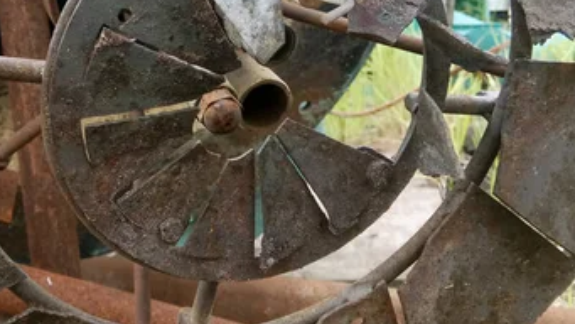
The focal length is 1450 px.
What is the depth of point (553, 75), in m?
1.148
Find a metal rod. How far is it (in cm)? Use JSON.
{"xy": [344, 29], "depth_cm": 120.3}
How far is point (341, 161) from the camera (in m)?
1.149
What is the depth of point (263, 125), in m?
1.112
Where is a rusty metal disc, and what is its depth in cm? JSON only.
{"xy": [199, 49], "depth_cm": 106.3}
